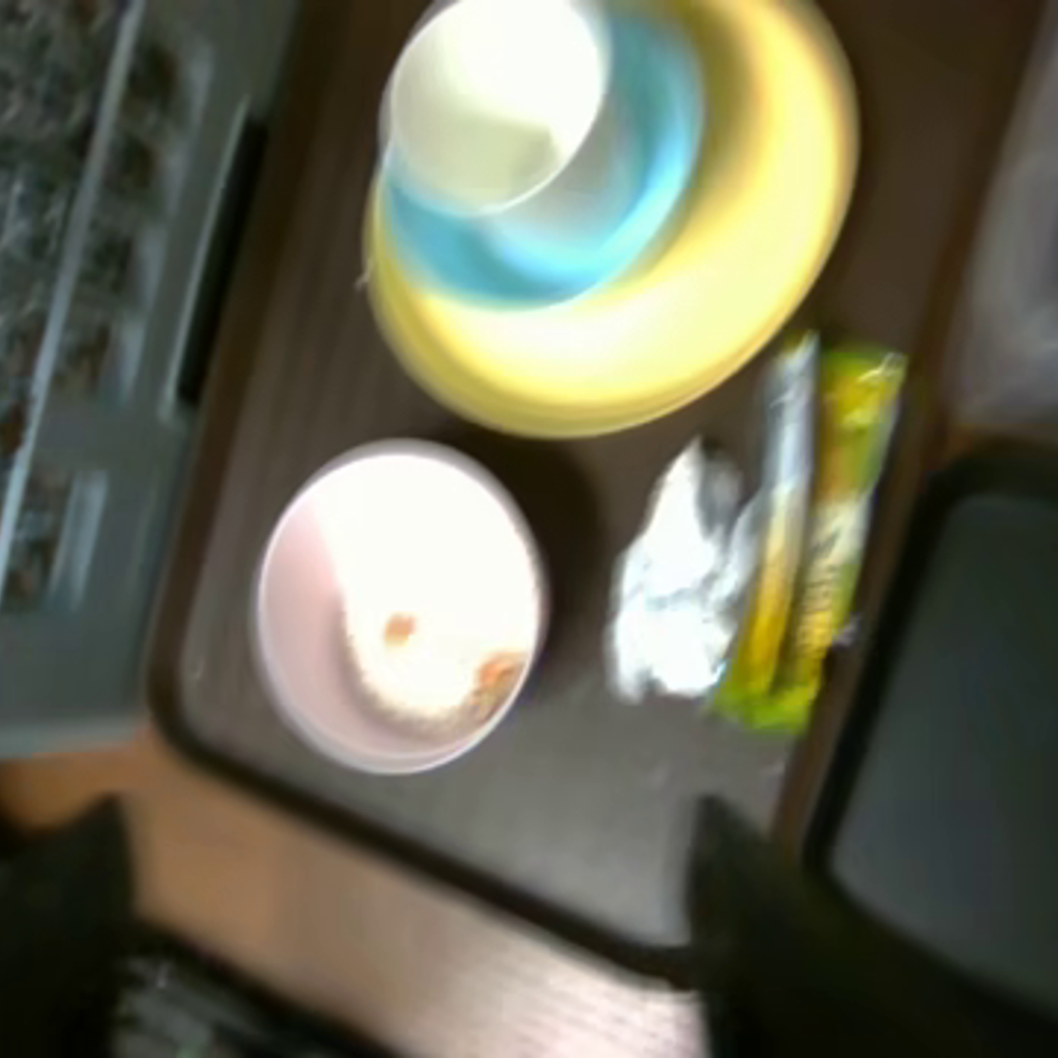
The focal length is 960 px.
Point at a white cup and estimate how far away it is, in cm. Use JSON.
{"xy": [509, 151], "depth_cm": 30.7}
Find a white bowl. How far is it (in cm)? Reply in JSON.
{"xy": [398, 539], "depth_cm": 39.5}
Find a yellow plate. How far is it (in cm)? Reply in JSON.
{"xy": [574, 368], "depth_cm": 37.5}
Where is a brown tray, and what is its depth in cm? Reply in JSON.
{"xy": [548, 821], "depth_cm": 37.2}
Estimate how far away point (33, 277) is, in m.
0.516
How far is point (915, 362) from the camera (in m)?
0.323
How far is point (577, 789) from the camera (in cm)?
36.7
